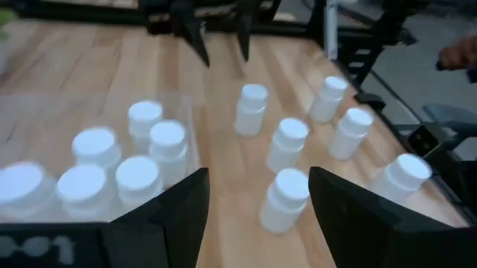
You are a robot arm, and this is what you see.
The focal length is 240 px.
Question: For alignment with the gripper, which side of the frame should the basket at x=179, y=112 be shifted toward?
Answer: right

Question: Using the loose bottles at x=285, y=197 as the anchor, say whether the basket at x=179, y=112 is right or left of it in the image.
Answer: left

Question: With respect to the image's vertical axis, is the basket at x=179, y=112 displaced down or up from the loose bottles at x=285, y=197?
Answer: up

